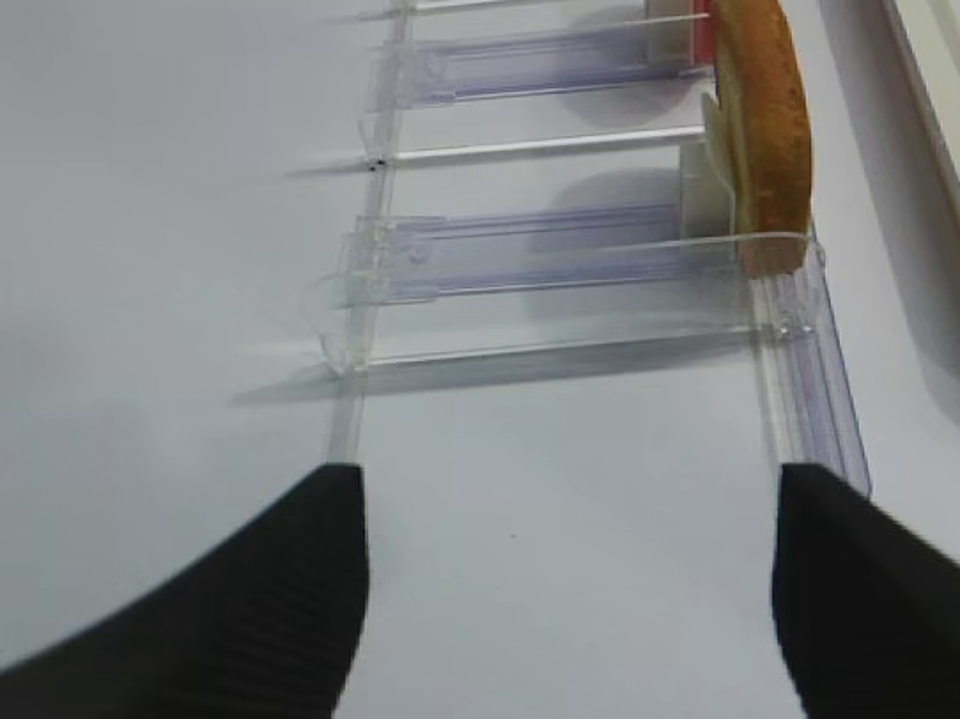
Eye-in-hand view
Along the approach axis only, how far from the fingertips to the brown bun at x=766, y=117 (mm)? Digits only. 161
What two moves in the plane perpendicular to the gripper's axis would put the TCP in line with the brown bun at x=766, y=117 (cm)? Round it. right: 6 and up: 3
